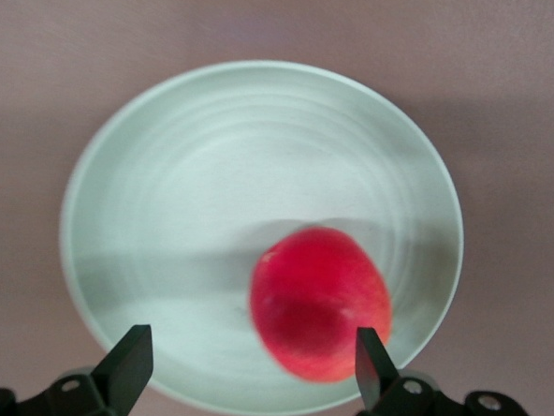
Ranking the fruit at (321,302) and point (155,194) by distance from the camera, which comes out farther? Point (155,194) is more distant.
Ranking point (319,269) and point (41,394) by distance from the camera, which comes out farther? Point (319,269) is more distant.
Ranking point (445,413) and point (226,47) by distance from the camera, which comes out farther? Point (226,47) is more distant.
